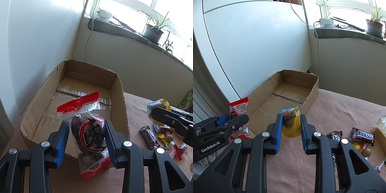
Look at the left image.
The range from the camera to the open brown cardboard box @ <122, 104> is 24.0cm.
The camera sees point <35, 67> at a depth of 21.9cm.
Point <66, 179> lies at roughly 13.8cm from the camera.
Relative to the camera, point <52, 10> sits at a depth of 18.3cm.
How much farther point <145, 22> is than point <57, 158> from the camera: 103.1cm.
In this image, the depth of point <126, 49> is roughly 66.0cm.
